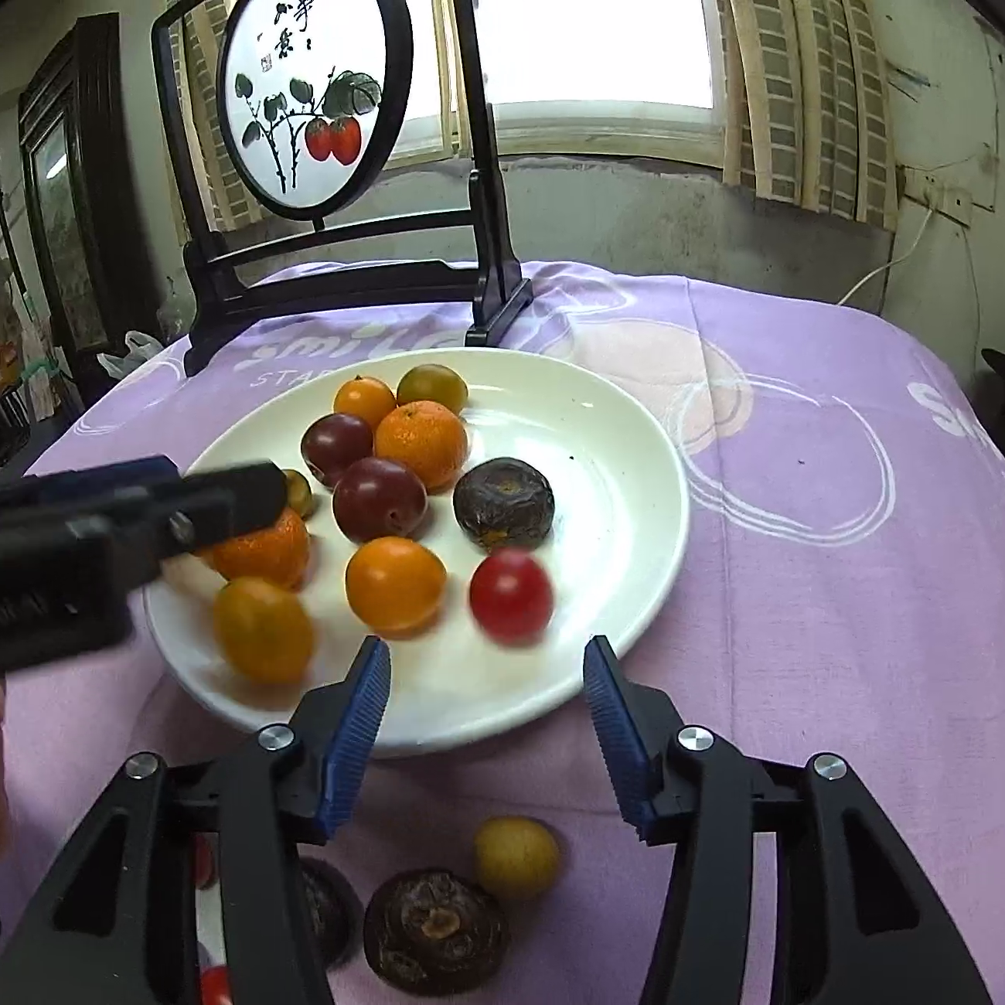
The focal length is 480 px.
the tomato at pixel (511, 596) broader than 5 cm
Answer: No
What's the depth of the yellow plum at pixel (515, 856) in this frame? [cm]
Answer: 10.9 cm
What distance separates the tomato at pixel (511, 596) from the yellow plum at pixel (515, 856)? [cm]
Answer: 8.5 cm
